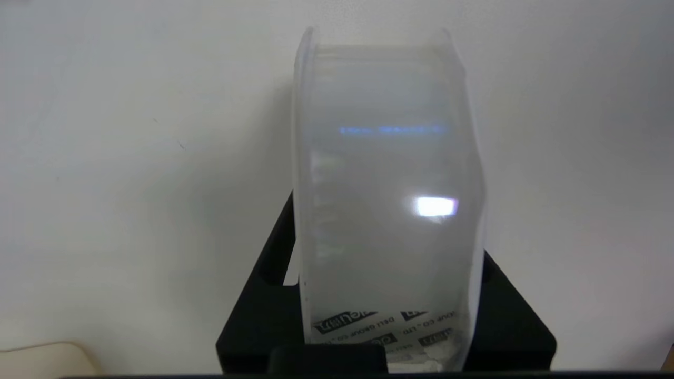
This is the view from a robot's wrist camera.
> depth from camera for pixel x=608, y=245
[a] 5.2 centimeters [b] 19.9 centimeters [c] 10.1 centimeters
b
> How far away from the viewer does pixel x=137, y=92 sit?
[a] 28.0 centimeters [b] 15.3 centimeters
b
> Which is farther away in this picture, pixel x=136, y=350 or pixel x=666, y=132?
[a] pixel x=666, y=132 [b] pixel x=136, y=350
b
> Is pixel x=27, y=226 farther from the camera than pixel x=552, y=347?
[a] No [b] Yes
b
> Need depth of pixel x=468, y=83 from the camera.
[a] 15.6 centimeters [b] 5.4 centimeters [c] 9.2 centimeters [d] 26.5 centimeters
a
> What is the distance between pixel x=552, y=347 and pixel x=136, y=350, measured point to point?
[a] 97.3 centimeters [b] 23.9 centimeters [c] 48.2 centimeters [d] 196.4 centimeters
b
